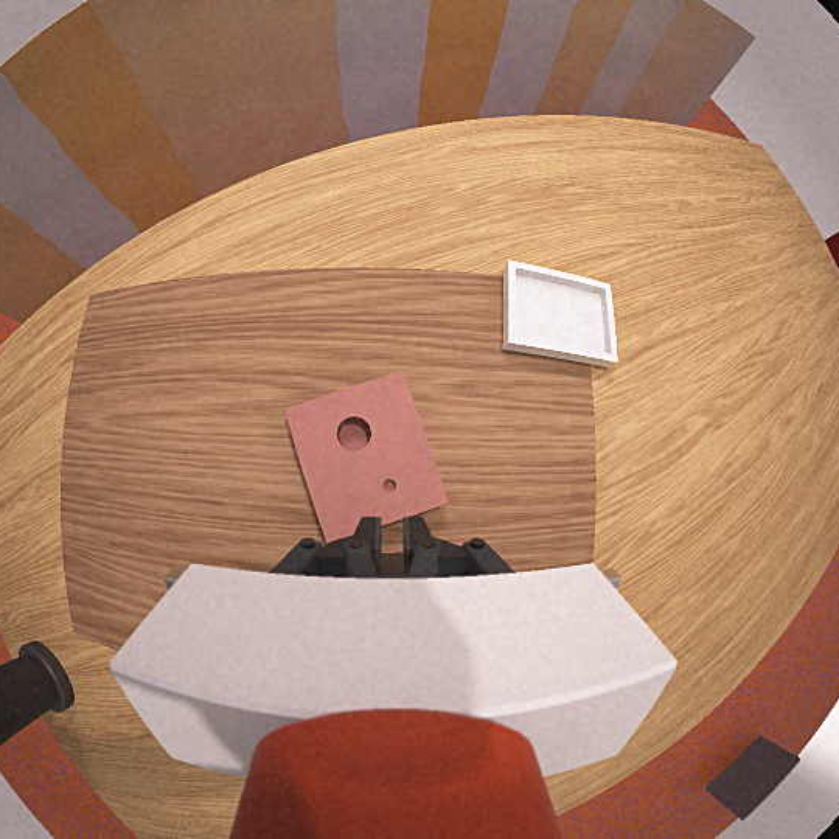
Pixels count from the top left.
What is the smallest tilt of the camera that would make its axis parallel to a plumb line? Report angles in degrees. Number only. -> 10
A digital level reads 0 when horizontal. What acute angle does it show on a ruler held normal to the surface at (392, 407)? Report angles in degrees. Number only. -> 90
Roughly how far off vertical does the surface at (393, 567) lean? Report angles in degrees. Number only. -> 1
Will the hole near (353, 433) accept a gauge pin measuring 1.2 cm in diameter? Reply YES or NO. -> YES
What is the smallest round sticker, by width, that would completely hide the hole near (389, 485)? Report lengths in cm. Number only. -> 0.9
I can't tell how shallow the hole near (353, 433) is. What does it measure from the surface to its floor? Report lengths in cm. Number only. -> 1.5
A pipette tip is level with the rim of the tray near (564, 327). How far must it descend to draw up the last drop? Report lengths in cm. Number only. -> 0.9
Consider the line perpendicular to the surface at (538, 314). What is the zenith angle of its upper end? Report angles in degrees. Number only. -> 0
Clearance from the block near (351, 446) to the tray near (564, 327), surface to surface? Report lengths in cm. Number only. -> 8.4
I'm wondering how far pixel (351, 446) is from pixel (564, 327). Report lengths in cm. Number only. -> 19.6
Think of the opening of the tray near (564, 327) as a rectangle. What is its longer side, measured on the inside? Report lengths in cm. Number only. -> 8.6
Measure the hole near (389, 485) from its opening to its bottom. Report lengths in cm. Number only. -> 0.5
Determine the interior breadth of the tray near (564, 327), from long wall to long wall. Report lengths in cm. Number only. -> 6.2
